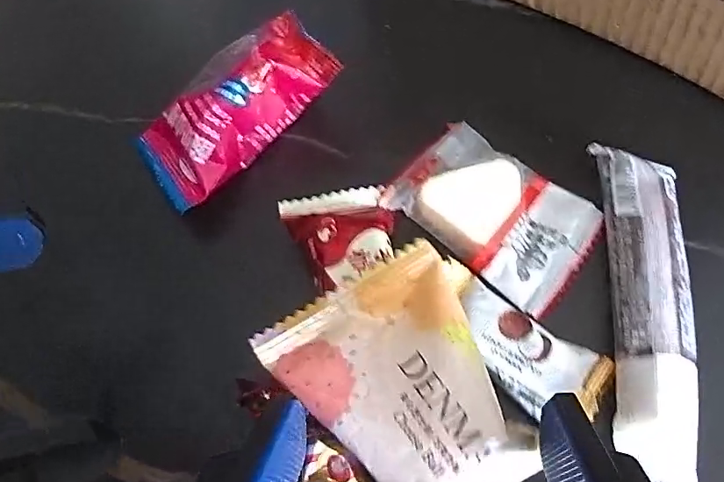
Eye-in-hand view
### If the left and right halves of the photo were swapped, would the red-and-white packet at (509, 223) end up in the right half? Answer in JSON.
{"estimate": "no"}

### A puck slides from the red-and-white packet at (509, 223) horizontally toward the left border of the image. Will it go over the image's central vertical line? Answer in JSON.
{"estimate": "yes"}

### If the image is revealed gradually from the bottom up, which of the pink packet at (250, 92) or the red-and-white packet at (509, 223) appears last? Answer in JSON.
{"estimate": "the pink packet"}

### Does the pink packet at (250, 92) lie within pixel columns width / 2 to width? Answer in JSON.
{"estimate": "no"}

